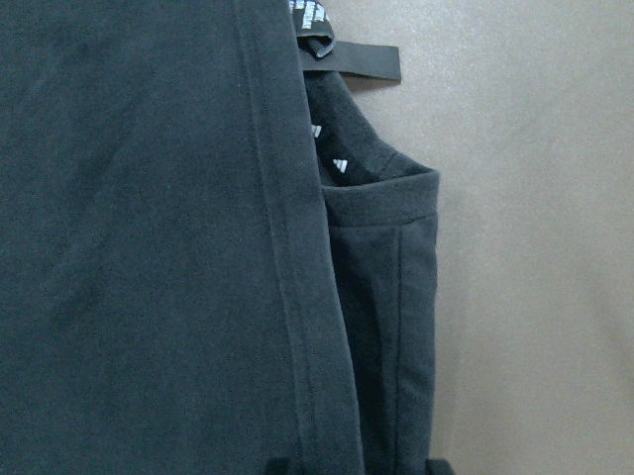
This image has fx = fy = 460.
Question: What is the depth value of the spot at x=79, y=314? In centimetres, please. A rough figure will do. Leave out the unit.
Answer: 17

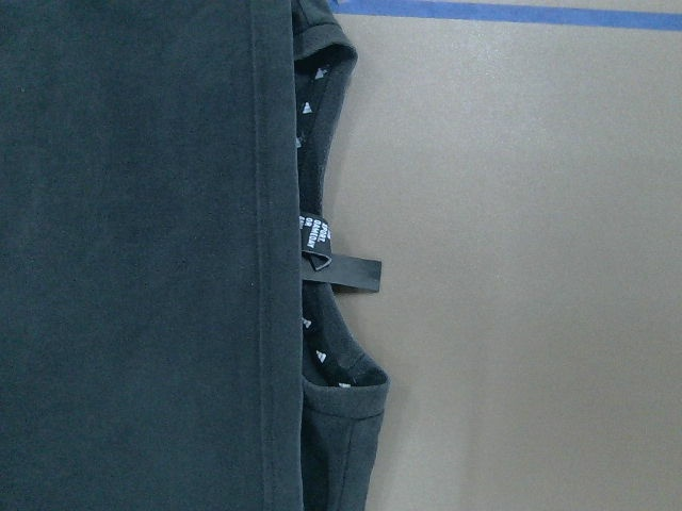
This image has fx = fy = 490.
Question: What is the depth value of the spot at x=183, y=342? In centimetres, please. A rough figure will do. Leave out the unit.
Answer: 25

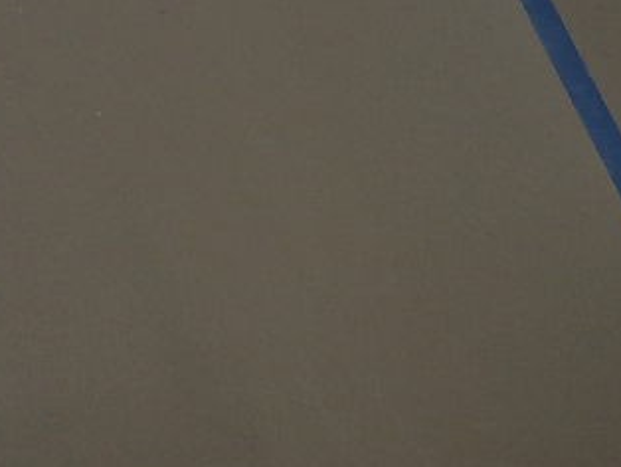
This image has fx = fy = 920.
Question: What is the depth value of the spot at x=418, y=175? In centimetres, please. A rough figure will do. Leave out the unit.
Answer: 32

